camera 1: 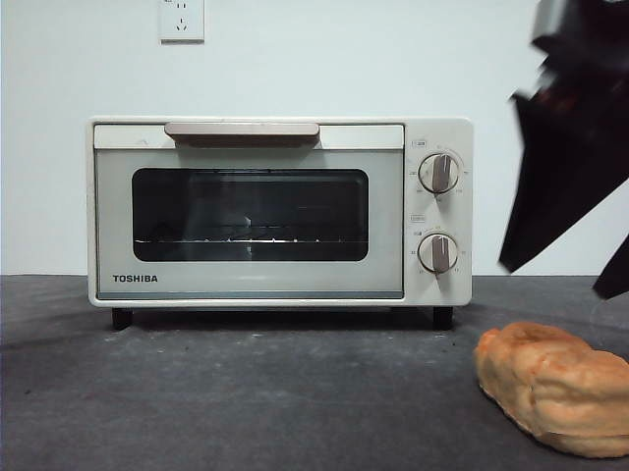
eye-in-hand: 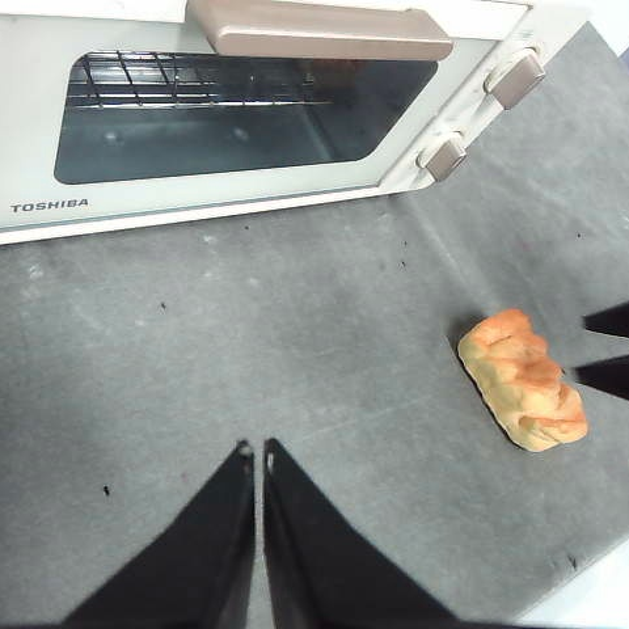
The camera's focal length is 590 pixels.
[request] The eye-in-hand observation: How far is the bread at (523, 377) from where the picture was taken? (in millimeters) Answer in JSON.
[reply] {"result_mm": 433}
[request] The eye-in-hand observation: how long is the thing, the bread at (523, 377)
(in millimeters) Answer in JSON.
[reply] {"result_mm": 102}
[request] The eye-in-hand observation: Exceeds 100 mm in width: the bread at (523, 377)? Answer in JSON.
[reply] {"result": false}
